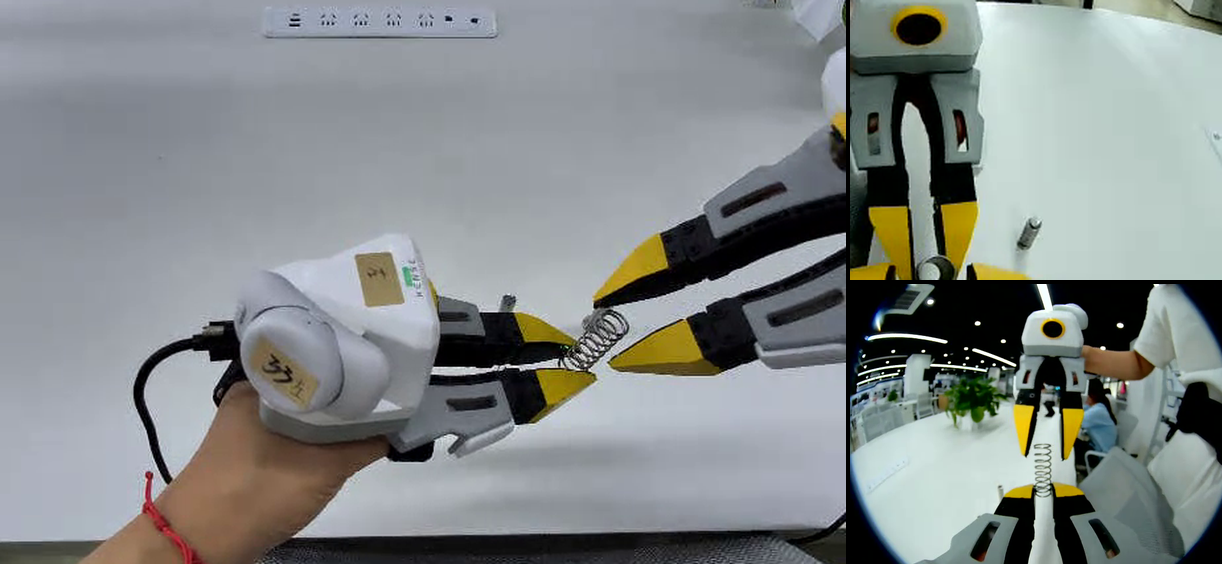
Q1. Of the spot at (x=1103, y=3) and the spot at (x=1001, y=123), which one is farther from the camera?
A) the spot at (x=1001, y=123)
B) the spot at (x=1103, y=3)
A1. B

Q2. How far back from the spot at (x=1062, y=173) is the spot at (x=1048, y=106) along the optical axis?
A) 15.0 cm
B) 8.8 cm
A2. B

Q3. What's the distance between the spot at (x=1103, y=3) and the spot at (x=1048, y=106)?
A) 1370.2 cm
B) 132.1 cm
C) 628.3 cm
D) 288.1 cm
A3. D

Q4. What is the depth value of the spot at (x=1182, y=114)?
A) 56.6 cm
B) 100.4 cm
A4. A

